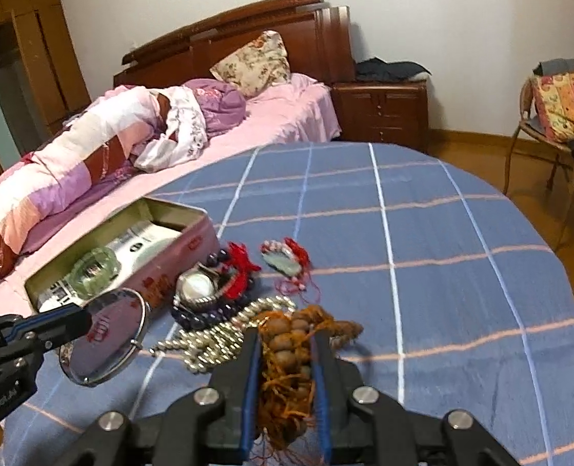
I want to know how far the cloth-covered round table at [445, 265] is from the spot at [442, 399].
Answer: 12.1 centimeters
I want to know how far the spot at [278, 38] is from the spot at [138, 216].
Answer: 167.3 centimeters
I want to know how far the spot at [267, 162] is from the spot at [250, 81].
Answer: 135.6 centimeters
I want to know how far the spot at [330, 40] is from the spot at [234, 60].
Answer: 57.3 centimeters
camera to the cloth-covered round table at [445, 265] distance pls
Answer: 24.0 centimeters
